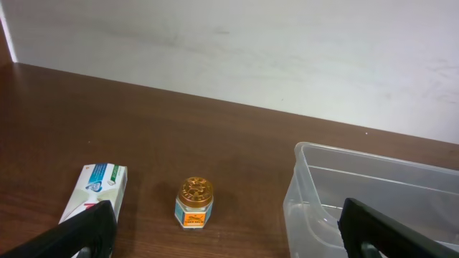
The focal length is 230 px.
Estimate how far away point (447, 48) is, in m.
0.542
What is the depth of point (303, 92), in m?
0.607
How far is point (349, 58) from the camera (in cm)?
56.1
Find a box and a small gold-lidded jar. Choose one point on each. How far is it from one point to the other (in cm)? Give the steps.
Box: pixel (409, 189), depth ~ 31.6 cm
Small gold-lidded jar: pixel (195, 196), depth ~ 25.5 cm
Difference in the image plane ~ 28.4 cm
Depth difference = 31.6 - 25.5 = 6.1 cm
Total distance = sqrt(difference in the image plane**2 + depth difference**2) = sqrt(28.4**2 + 6.1**2) = 29.0 cm
